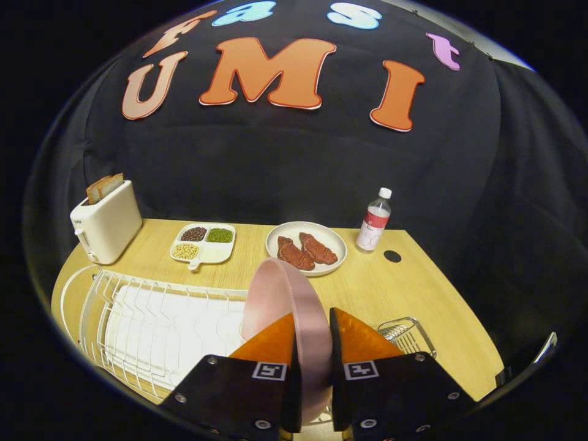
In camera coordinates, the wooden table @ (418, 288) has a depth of 15 in.
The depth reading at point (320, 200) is 25 in.
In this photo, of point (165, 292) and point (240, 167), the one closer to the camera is point (165, 292).
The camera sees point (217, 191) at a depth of 24 in.
